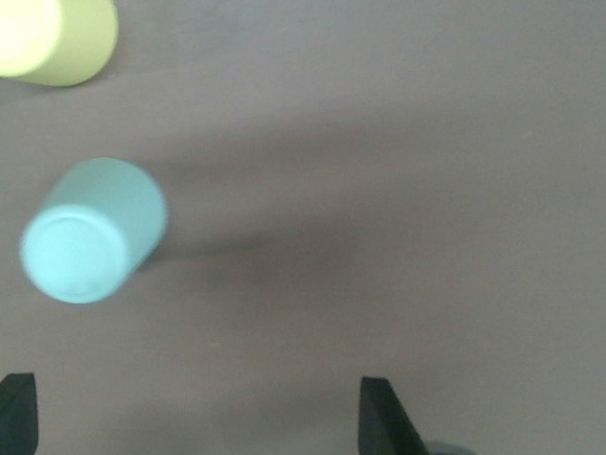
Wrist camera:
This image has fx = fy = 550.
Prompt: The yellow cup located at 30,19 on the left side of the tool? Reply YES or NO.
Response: YES

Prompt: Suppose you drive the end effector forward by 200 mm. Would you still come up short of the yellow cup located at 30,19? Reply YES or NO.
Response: NO

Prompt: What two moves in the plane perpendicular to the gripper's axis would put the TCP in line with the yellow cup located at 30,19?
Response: left: 87 mm / up: 129 mm

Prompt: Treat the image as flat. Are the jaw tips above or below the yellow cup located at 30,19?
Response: below

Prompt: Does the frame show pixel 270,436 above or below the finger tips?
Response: below

